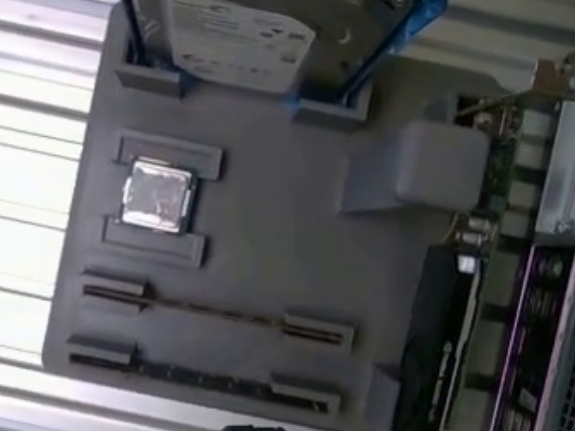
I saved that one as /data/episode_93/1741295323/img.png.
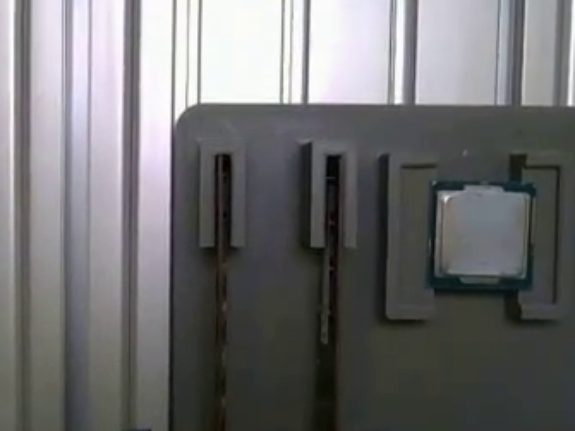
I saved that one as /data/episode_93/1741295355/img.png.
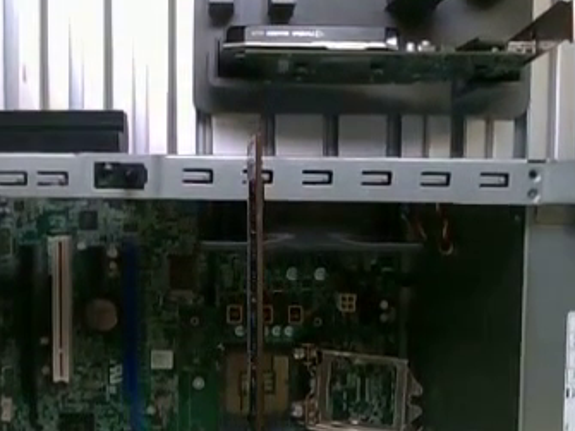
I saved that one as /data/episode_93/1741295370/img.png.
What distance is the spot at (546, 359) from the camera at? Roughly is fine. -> About 28 cm.
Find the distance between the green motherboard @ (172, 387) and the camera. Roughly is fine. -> About 40 cm.
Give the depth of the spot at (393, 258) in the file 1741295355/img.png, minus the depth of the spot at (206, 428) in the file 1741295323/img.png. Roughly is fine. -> -13 cm.
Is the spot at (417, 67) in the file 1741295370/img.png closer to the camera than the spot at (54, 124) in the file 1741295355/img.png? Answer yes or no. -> No.
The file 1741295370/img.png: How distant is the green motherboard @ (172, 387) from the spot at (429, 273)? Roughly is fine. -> About 17 cm.
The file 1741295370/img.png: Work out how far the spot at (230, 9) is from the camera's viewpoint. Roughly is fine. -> About 41 cm.
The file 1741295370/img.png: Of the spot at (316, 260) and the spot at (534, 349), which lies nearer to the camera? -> The spot at (534, 349).
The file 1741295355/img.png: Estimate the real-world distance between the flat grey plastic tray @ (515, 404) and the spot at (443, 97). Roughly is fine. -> About 11 cm.
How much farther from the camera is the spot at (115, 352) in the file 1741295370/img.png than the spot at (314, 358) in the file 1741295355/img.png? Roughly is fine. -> 15 cm.
